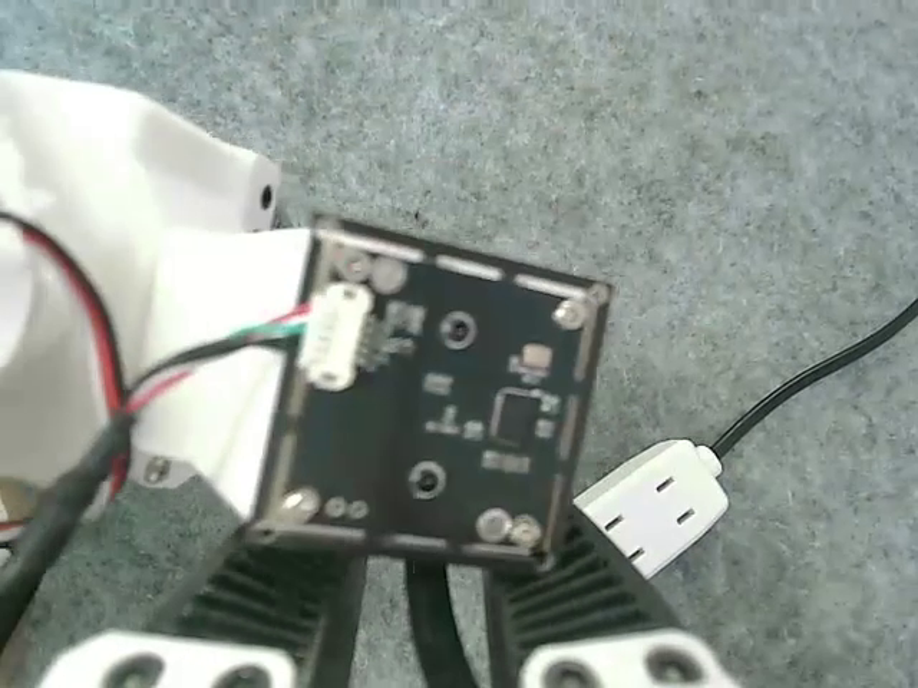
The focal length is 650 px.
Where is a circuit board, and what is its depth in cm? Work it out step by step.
Position in the image: (438, 383)
Endpoints: (402, 556), (464, 250)
Size in pixels = sqrt((464 - 402)^2 + (556 - 250)^2) = 312 px
Real size: about 4.0 cm
Distance from the camera = focal length * real size / size in pixels = 650 * 4.0 / 312 = 8.3 cm
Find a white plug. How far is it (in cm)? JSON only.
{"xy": [661, 500], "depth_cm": 21.4}
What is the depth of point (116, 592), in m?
0.203
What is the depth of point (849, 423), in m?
0.243
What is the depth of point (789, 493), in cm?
23.9
